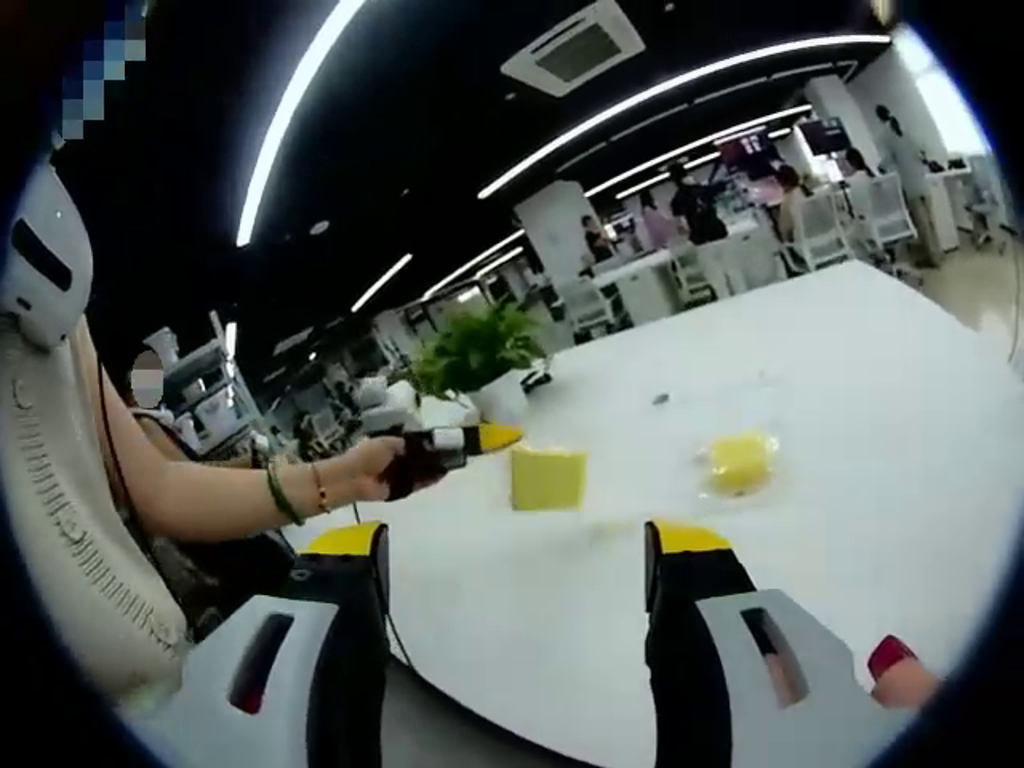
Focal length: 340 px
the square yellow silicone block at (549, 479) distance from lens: 14.6 in
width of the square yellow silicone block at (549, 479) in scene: 3.3 in
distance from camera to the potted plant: 32.3 in
